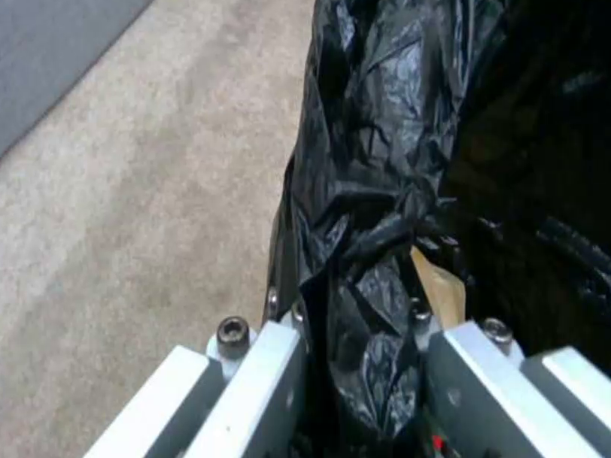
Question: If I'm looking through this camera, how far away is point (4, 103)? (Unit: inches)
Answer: Point (4, 103) sits about 16.6 in away.

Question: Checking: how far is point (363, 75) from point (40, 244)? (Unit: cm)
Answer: About 42.6 cm apart.

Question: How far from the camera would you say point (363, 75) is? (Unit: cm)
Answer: Roughly 11.1 cm from the viewpoint.

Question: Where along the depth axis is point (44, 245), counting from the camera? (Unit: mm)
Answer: Close to 399 mm.

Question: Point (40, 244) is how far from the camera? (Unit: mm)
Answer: Looks like 399 mm.

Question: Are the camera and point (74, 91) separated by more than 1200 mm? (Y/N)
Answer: N.

